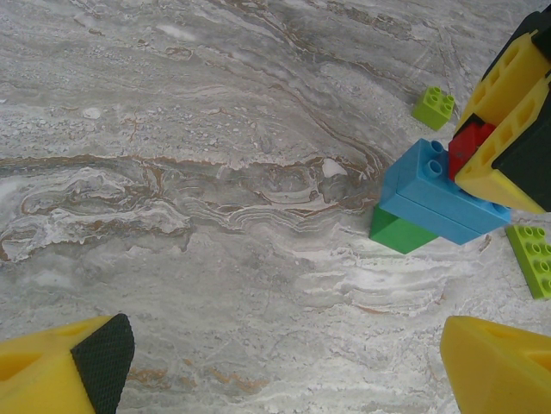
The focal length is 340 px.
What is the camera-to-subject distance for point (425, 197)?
19.5 cm

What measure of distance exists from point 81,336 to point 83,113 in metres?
0.198

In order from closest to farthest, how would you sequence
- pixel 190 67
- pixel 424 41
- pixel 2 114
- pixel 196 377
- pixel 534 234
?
pixel 196 377
pixel 2 114
pixel 190 67
pixel 534 234
pixel 424 41

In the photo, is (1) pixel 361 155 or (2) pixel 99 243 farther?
(1) pixel 361 155

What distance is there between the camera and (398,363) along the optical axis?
0.700 ft

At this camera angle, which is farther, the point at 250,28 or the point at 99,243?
the point at 250,28

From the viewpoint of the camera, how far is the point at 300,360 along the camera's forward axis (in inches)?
7.71

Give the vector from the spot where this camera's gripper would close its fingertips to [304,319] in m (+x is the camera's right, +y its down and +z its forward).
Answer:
(0.014, 0.034, 0.115)

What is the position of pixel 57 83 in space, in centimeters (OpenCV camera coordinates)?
(-15.4, -8.6, 23.2)

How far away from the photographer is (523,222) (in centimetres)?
31.8

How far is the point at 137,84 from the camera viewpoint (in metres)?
0.252

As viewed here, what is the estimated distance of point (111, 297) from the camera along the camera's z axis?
0.592ft

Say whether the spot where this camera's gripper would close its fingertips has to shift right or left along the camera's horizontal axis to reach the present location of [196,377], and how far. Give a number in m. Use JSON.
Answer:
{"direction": "left", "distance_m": 0.045}

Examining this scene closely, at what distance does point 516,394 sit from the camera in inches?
2.52

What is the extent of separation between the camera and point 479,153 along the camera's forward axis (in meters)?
0.161

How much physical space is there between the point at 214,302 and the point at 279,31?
0.275 metres

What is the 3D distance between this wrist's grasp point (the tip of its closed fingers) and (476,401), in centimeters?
4.8

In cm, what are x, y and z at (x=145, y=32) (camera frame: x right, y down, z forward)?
(-11.2, -14.7, 28.1)

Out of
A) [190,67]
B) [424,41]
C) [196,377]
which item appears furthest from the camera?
[424,41]

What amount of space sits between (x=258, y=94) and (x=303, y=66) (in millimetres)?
67

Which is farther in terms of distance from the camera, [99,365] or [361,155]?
[361,155]

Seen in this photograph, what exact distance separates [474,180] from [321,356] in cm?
12.9

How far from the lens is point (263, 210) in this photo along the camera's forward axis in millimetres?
235

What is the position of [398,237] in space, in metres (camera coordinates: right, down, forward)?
(0.085, 0.021, 0.241)

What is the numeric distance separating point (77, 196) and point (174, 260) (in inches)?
2.75

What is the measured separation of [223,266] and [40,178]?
12.0cm

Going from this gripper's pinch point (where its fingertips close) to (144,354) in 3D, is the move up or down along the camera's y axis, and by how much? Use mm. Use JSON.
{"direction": "down", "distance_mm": 41}
